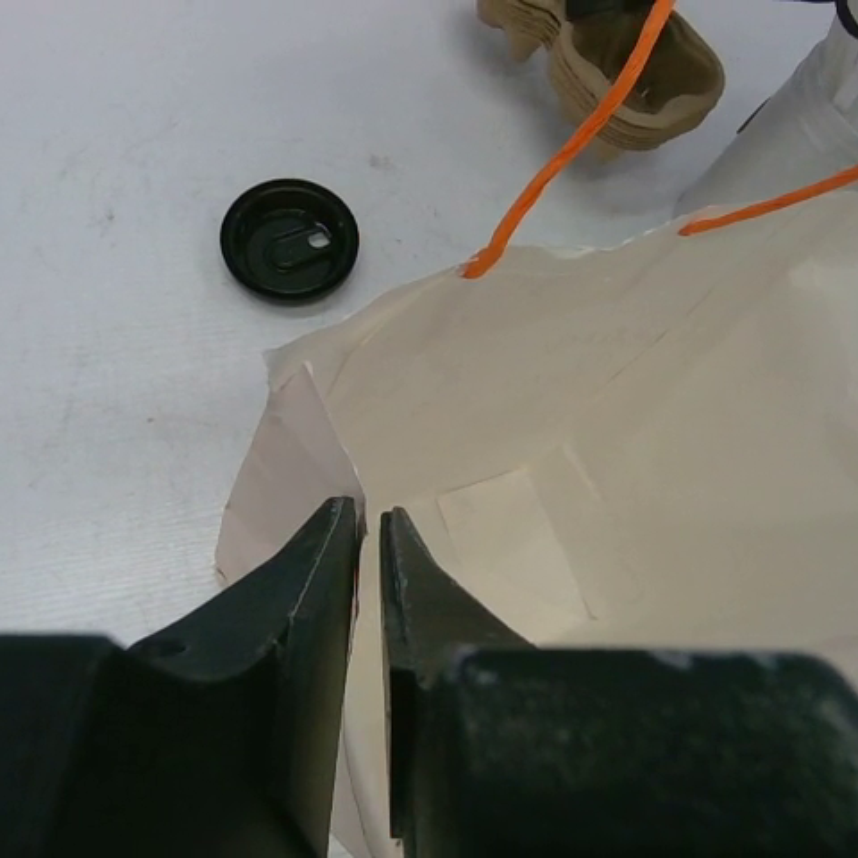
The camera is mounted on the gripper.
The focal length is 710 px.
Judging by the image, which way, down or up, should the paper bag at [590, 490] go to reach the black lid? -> up
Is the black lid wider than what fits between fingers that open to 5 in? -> no
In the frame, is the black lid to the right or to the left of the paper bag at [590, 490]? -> left
